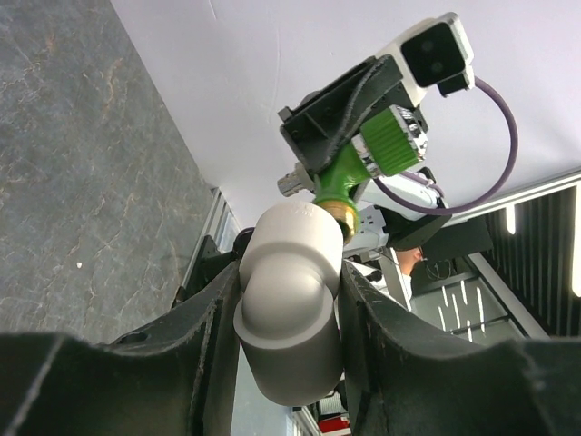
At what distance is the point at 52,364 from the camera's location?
0.103 feet

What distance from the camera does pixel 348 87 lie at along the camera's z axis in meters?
0.267

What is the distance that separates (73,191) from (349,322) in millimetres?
410

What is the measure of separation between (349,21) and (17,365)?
0.826 metres

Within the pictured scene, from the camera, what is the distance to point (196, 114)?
2.628 ft

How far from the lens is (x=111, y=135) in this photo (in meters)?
0.514

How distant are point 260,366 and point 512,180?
97.6cm

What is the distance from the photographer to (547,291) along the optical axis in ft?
11.577

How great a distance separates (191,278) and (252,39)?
50.1 cm

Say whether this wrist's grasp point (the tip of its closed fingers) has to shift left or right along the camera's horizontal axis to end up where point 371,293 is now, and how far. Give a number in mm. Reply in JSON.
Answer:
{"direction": "right", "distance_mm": 24}

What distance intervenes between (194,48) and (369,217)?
504 millimetres

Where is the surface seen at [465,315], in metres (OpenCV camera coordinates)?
(2.143, 1.219, 4.472)

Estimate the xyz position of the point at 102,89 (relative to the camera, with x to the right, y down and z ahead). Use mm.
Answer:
(-291, -195, 530)

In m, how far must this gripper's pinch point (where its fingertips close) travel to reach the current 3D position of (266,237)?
0.031

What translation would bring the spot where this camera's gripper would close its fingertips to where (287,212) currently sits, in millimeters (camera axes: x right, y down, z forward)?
(-1, -21, -17)

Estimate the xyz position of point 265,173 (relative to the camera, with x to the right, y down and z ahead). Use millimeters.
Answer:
(-75, -112, 885)

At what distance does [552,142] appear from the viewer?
2.781ft

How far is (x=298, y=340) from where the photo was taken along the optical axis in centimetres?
10.5

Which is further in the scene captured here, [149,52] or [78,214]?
[149,52]

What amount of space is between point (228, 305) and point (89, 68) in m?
0.565

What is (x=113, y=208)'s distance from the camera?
465 millimetres

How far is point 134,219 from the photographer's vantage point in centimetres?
50.5

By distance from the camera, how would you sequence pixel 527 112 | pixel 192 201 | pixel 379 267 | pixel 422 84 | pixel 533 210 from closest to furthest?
pixel 422 84, pixel 192 201, pixel 527 112, pixel 379 267, pixel 533 210

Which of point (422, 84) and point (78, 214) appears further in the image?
point (78, 214)

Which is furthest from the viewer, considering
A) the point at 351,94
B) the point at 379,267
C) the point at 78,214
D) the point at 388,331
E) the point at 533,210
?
the point at 533,210

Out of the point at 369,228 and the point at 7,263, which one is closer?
the point at 7,263

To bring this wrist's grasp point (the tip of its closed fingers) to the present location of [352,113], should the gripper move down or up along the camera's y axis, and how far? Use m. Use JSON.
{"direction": "up", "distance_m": 0.090}
